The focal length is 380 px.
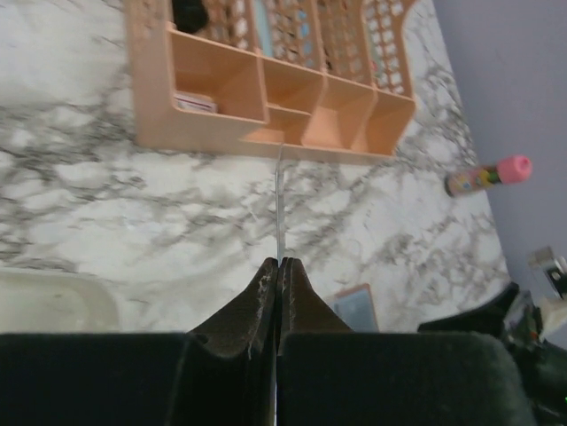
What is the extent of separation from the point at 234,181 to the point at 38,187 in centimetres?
17.2

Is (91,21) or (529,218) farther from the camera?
(529,218)

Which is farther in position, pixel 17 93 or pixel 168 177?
pixel 168 177

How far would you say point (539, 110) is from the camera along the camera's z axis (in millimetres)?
692

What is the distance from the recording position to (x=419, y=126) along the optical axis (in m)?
0.649

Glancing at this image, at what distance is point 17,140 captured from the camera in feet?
0.968

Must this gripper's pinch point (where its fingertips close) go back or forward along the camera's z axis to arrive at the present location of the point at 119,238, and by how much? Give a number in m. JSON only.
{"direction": "forward", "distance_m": 0.176}

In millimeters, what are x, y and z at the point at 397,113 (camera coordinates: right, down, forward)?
(150, -131, 498)

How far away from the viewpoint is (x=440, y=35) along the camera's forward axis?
2.505 ft

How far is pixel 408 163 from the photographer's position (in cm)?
60.8

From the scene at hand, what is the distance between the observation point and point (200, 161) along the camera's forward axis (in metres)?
0.384

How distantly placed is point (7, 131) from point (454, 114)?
71.3cm

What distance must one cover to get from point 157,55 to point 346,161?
0.269 metres

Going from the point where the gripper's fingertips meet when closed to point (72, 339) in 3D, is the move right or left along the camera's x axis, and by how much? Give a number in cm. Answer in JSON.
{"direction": "left", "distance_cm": 1.9}

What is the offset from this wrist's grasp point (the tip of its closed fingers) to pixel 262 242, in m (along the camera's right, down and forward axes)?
(-0.022, 0.011, 0.263)

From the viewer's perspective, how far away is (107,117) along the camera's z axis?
1.110ft

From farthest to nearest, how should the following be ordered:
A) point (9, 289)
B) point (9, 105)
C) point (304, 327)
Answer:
1. point (9, 105)
2. point (9, 289)
3. point (304, 327)

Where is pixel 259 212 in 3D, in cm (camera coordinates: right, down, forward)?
(-2.5, 0.0, 41.6)

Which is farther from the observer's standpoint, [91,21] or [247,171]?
[247,171]

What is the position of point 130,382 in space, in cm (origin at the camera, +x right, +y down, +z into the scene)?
(-1.2, 1.4, 3.2)

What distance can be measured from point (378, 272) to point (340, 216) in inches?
3.84

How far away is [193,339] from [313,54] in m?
0.484

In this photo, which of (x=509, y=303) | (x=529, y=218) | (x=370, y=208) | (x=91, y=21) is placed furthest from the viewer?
(x=529, y=218)

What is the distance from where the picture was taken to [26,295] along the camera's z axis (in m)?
0.281

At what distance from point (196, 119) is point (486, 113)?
2.241ft

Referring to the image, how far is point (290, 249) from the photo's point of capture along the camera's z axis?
43.2 cm

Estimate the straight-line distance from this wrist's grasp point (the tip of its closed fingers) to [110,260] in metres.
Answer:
0.221
